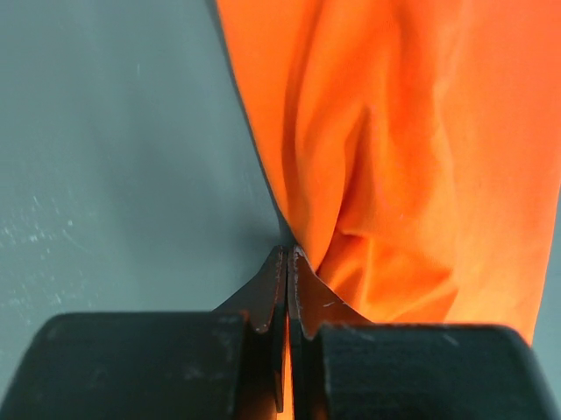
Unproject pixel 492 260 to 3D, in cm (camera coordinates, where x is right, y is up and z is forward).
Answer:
(10.7, -2.6, 17.6)

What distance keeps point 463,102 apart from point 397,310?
98 millimetres

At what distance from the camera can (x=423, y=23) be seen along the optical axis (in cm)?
12.7

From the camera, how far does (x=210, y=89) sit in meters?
0.125

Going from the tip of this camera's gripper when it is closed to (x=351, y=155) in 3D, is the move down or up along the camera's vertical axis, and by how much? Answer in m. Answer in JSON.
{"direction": "up", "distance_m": 0.042}

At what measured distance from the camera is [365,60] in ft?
0.431

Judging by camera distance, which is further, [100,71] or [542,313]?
[542,313]

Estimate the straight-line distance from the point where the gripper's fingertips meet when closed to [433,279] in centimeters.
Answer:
7.2

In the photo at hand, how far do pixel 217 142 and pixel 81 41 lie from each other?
2.14 inches

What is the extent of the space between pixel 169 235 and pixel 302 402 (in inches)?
3.52

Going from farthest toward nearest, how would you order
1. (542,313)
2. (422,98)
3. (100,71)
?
(542,313) → (422,98) → (100,71)

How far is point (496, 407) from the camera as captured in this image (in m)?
0.029

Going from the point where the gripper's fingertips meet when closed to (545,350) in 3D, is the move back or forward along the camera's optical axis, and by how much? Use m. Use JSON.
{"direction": "forward", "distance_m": 0.065}

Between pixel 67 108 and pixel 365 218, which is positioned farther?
pixel 365 218

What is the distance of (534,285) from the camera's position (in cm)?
19.0

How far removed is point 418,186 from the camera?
0.145 metres

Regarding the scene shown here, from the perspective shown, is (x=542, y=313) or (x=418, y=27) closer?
(x=418, y=27)

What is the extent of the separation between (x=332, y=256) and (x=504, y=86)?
10.5 cm

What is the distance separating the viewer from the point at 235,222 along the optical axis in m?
0.140

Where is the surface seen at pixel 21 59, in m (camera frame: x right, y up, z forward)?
(-0.084, 0.048, 0.108)

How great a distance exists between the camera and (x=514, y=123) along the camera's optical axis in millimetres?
154

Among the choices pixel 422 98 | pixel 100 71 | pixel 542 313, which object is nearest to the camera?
pixel 100 71

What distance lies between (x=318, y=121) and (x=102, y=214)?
89 millimetres

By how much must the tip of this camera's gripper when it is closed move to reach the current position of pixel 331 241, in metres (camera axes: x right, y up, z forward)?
(0.020, 0.005, 0.002)

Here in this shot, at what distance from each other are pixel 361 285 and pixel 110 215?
0.109m

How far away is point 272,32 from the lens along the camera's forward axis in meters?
0.122

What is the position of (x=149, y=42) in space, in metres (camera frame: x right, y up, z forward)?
(-0.046, 0.058, 0.116)
